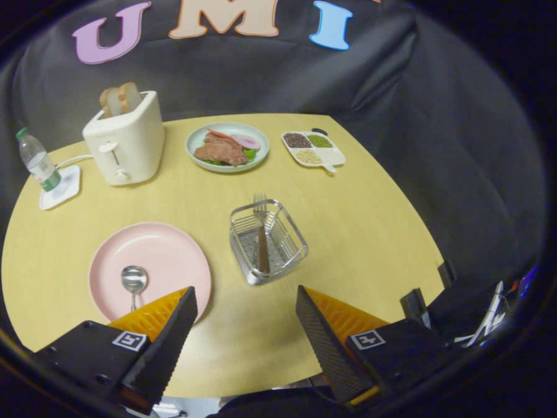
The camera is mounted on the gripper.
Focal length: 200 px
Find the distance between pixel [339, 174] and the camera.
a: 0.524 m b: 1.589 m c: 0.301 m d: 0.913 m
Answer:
a
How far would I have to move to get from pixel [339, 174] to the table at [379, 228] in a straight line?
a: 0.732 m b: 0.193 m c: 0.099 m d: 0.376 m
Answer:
b
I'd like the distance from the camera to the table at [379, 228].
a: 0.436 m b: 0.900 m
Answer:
a
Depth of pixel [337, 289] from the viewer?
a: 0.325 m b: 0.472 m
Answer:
a
